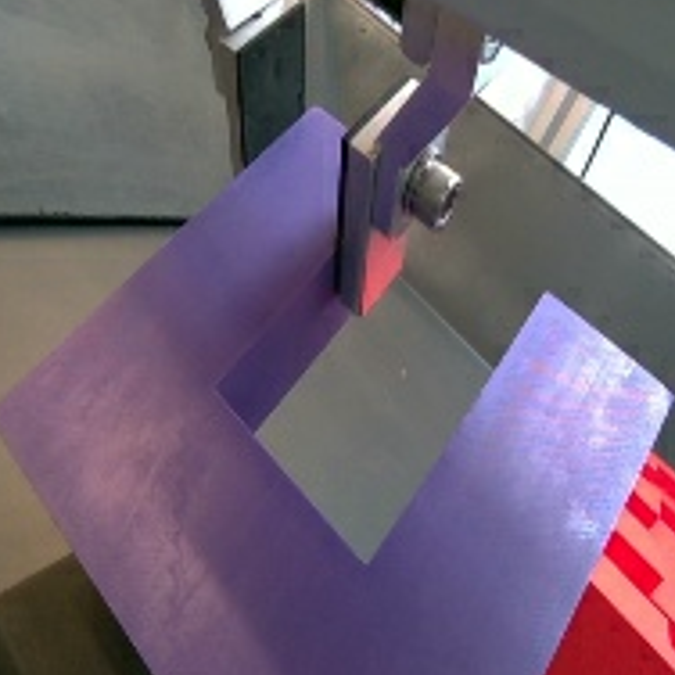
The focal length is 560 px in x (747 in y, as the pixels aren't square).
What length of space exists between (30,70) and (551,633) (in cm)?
30.1

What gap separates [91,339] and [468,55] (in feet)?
0.40

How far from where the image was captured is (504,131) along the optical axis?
54.8 cm

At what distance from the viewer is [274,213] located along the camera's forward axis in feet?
0.63

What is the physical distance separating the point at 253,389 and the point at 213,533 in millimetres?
46

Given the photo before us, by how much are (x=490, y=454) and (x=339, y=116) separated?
0.49 m

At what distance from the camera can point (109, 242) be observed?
31.2 centimetres

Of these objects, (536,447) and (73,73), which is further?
(73,73)

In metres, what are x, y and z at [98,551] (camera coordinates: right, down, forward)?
(-0.061, 0.041, 0.137)

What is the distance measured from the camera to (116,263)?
0.30 m

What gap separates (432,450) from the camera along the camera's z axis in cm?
36.7

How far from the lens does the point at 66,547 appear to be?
6.86 inches

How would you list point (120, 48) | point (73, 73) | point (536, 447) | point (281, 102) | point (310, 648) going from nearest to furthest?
point (310, 648) < point (536, 447) < point (281, 102) < point (73, 73) < point (120, 48)

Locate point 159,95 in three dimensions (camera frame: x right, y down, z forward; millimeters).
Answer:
(-119, -122, 365)

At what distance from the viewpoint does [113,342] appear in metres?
0.16

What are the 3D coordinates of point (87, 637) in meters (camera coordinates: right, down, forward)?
(-0.071, 0.064, 0.153)

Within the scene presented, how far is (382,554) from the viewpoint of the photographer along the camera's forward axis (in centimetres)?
14.4

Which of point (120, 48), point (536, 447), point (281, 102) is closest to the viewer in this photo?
point (536, 447)

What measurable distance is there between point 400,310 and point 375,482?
0.723 ft

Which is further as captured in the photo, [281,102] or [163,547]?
[281,102]

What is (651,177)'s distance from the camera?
599 mm

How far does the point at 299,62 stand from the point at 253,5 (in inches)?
0.99
